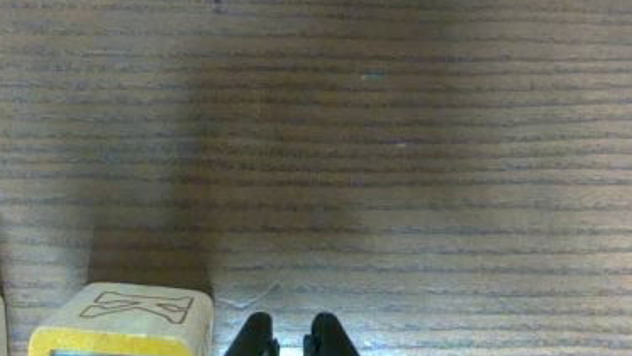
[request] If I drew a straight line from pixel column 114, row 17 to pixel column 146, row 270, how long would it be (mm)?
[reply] About 59mm.
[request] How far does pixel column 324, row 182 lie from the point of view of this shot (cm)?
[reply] About 12.9cm.
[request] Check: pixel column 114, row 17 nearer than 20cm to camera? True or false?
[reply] True.
